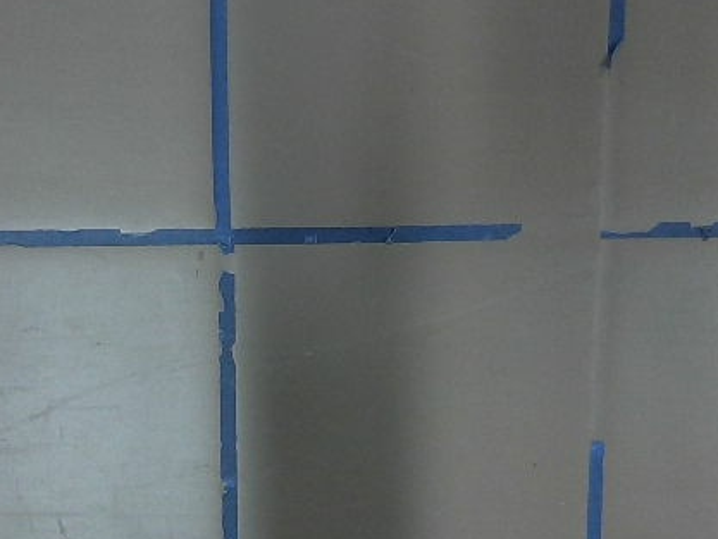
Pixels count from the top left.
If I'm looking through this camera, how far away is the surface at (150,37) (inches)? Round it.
18 inches
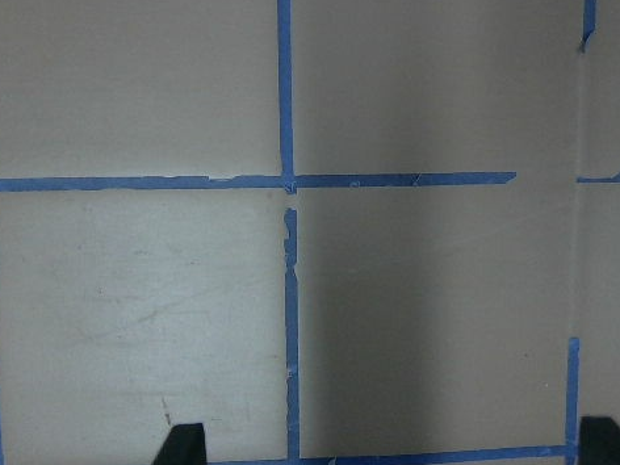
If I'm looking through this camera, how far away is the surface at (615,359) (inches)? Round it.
20 inches
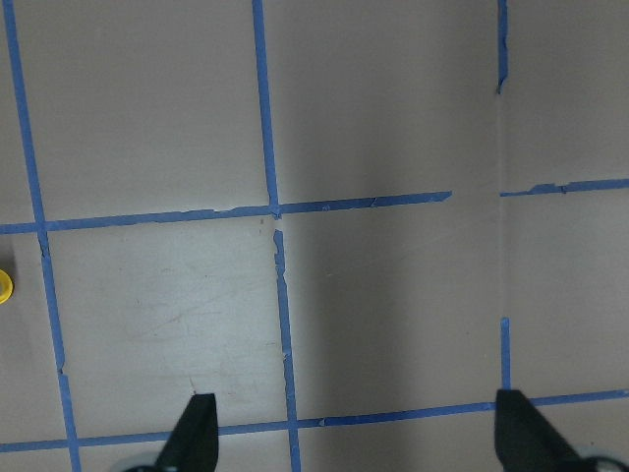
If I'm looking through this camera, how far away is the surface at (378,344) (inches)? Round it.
20 inches
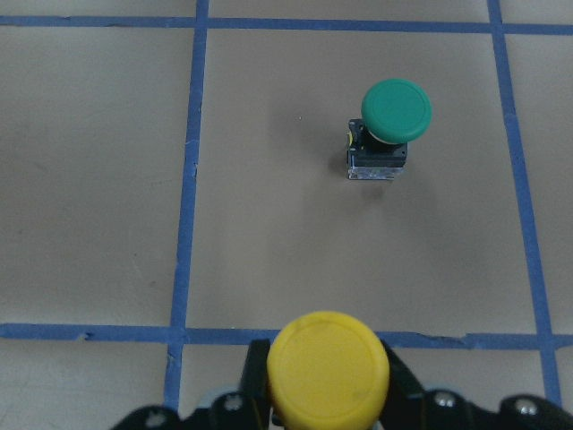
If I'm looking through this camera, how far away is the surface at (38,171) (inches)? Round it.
12 inches
